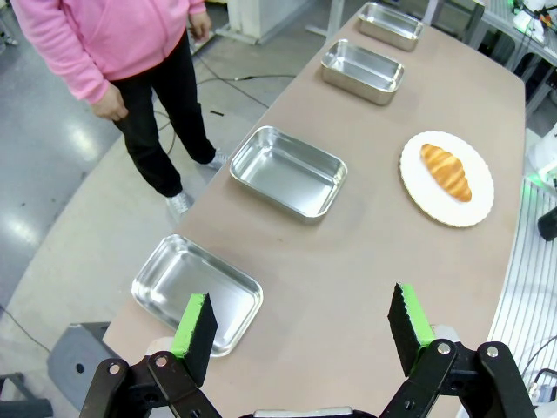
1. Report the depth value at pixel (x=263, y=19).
1892 millimeters.
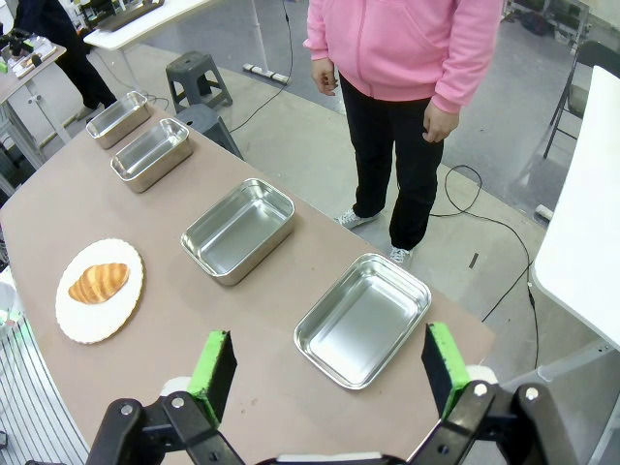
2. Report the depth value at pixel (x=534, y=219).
1578 millimeters.
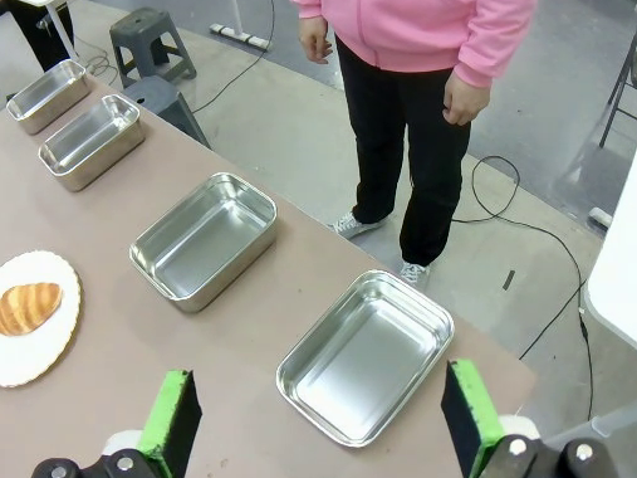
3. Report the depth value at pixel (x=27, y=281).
596 millimeters.
